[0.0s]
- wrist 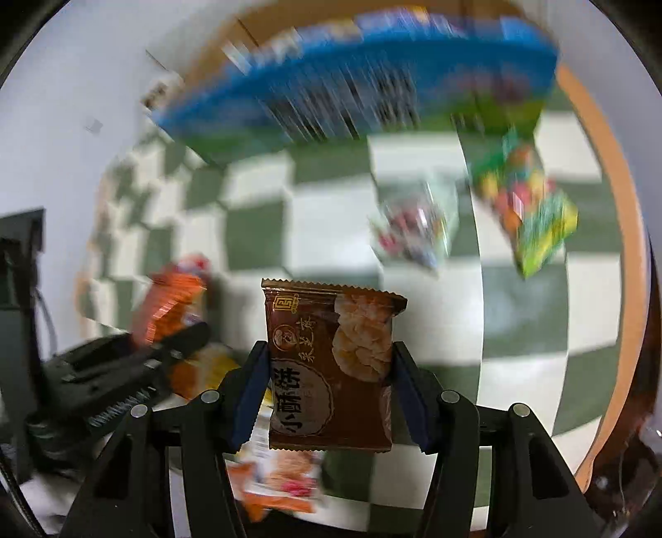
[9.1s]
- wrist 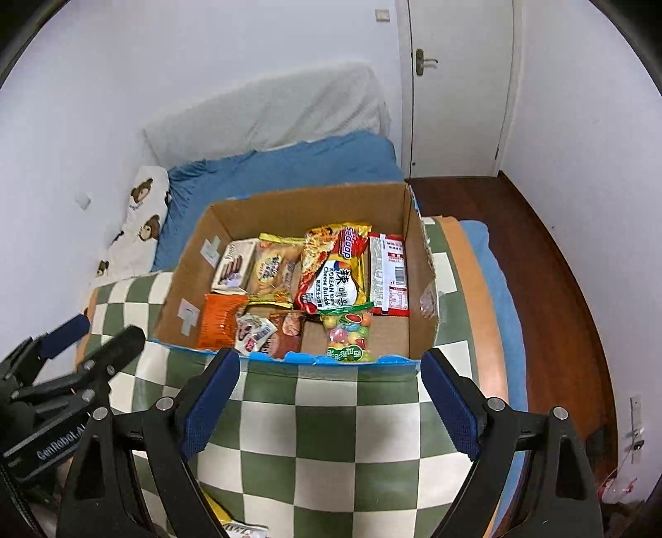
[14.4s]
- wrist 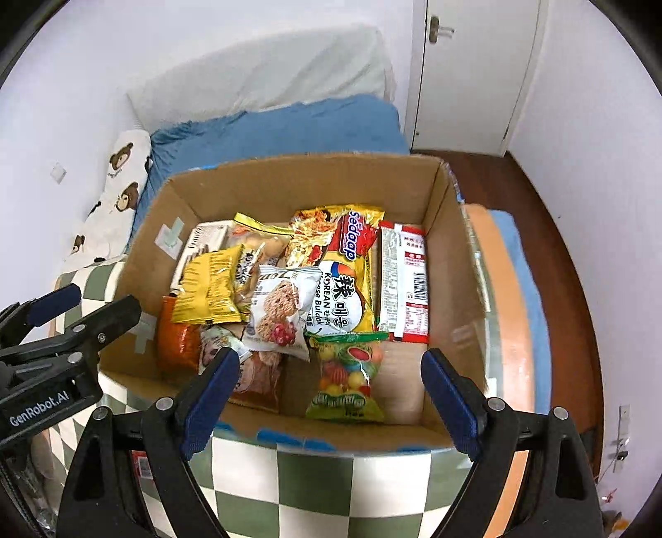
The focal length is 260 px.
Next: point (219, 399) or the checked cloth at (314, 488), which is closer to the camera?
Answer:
point (219, 399)
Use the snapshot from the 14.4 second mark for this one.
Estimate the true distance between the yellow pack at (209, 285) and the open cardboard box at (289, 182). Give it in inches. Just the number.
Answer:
5.4
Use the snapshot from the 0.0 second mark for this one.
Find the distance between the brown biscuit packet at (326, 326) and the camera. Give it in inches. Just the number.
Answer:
4.3
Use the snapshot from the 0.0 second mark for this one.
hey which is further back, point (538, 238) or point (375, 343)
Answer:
point (538, 238)
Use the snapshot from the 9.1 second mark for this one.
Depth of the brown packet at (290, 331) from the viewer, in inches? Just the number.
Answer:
13.0
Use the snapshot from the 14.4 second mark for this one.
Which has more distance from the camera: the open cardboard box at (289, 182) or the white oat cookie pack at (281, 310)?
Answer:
open cardboard box
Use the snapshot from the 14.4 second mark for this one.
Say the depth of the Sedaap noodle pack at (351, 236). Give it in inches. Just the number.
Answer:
10.3
